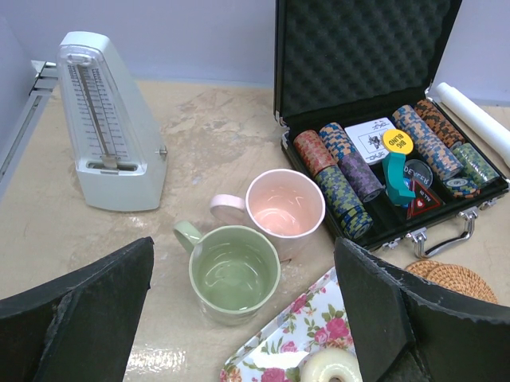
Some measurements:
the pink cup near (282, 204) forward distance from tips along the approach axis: 181 mm
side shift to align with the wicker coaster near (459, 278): right by 266 mm
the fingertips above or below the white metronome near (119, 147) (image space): below
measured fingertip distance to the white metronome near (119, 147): 254 mm
